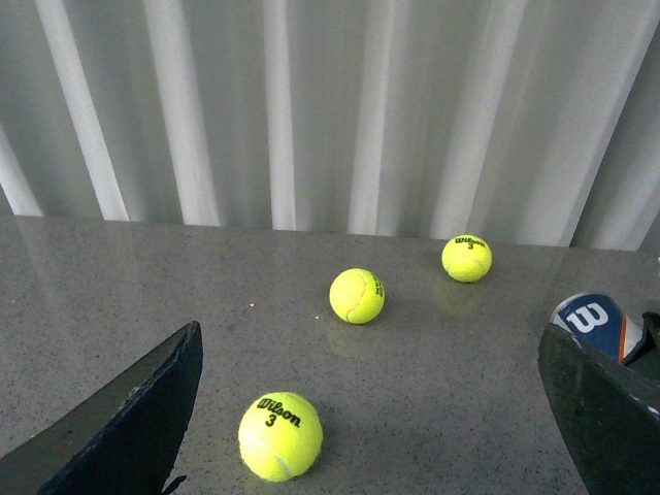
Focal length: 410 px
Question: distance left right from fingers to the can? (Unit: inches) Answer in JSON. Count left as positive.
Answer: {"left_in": -9.0}

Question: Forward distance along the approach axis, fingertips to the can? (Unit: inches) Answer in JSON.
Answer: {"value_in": 8.3}

